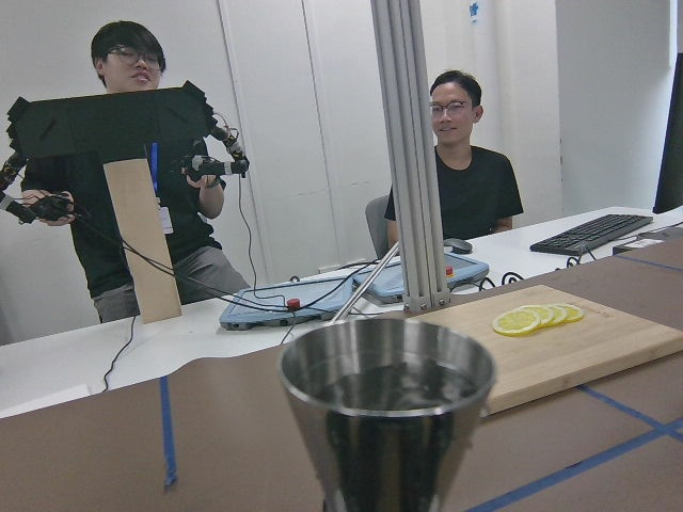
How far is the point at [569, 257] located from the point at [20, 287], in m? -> It's about 2.25 metres.
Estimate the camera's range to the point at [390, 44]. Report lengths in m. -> About 0.67 metres from the camera.
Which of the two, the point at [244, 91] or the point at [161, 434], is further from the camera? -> The point at [244, 91] is the more distant one.
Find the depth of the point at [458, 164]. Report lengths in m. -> Estimated at 1.87 metres.
